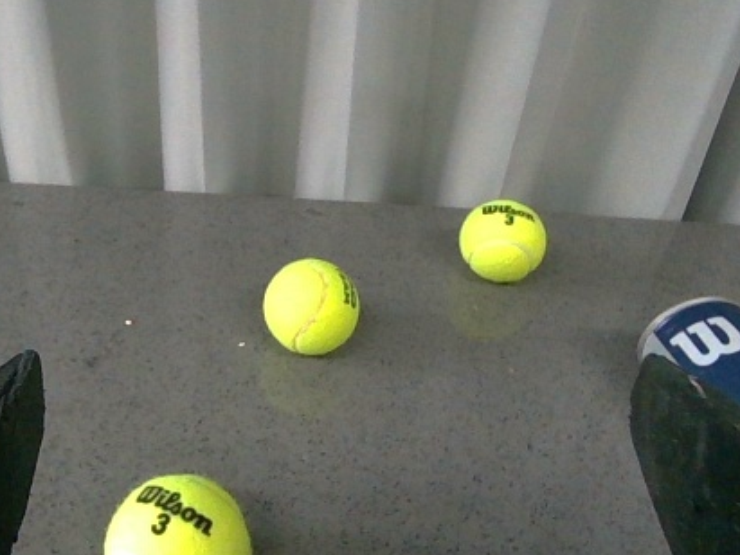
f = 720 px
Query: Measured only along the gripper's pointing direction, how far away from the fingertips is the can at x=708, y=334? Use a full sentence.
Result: The forward distance from the fingertips along the gripper's axis to the can at x=708, y=334 is 25.9 centimetres.
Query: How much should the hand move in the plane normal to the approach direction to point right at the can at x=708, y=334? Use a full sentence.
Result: To center the can at x=708, y=334 on the tool axis, the gripper moves 25.5 centimetres to the right and 19.5 centimetres down.
